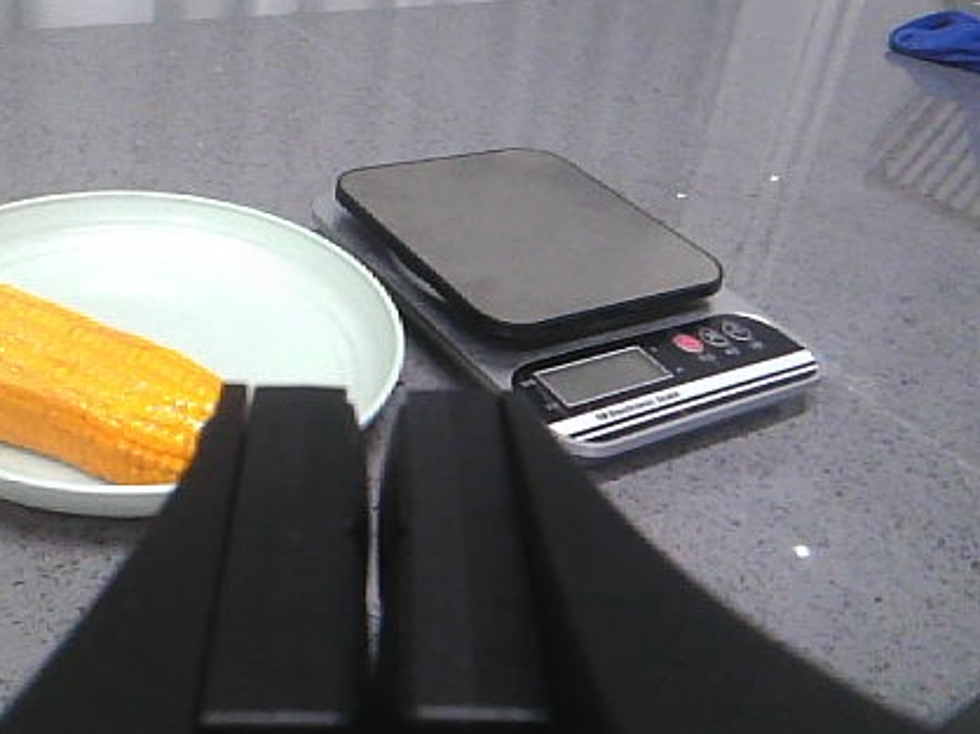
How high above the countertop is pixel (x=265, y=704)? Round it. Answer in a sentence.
Relative to the countertop, the height of pixel (x=265, y=704) is 20 centimeters.
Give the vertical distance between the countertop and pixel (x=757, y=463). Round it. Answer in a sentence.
Relative to the countertop, the height of pixel (x=757, y=463) is 0 centimeters.
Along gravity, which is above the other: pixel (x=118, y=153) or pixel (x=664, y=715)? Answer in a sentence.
Of pixel (x=118, y=153) and pixel (x=664, y=715), pixel (x=664, y=715) is higher.
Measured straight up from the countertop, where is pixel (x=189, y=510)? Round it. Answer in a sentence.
Measured up from the countertop, pixel (x=189, y=510) is at 20 centimeters.
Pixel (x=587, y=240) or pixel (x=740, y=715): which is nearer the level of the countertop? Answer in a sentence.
The one that's lower is pixel (x=587, y=240).
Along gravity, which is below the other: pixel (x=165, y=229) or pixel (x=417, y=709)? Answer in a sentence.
Of pixel (x=165, y=229) and pixel (x=417, y=709), pixel (x=165, y=229) is lower.
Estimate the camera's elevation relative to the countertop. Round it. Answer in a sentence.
The lens's height over the countertop is 26 centimeters.
